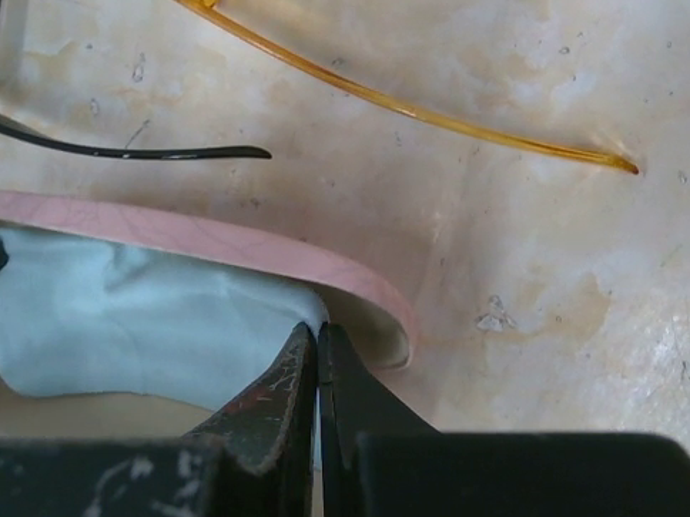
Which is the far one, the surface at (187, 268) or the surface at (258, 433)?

surface at (187, 268)

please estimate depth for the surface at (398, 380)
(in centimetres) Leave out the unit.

18.8

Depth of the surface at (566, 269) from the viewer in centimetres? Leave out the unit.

16.7

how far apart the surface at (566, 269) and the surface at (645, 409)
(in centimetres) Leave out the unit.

4.7

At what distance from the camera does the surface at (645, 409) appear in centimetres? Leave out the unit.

16.5

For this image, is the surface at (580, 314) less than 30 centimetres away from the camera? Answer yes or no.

yes

